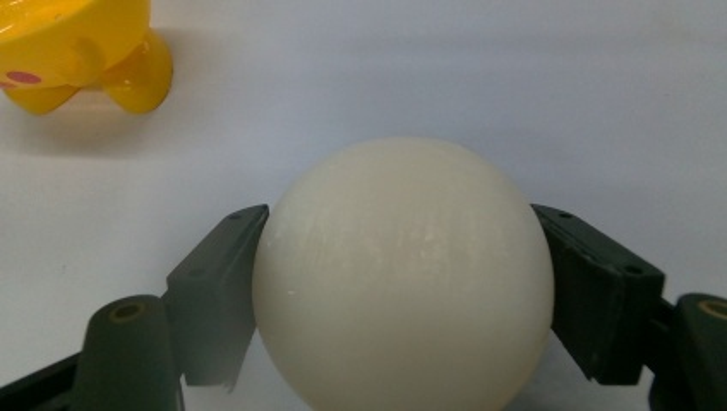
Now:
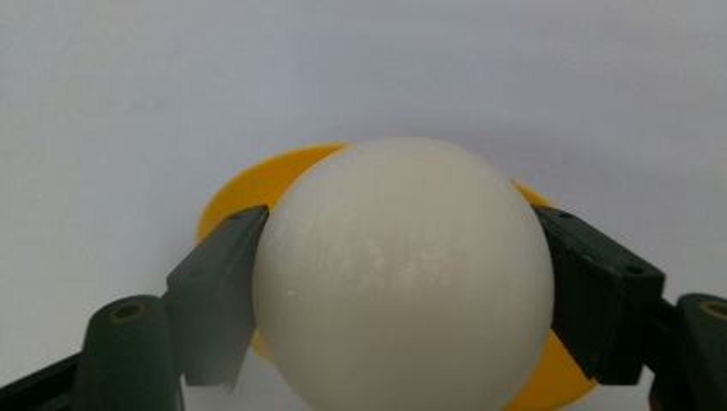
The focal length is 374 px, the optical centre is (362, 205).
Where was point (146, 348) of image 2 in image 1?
on the gripper
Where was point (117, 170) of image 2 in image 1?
out of view
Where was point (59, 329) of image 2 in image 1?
out of view
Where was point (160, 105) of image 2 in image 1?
out of view
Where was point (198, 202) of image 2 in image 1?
out of view
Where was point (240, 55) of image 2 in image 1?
out of view
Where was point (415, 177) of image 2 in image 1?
moved
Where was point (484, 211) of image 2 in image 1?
moved
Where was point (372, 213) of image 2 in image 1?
moved
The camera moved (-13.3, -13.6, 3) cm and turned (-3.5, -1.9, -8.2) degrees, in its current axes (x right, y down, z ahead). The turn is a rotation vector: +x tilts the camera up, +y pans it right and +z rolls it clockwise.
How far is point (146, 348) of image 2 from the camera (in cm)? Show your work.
Same point in image 1: it moves with the camera, so can't triangulate
Estimated depth: about 5.5 cm
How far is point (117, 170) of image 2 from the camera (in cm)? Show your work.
Same point in image 1: out of view, so can't triangulate
Estimated depth: about 20.3 cm
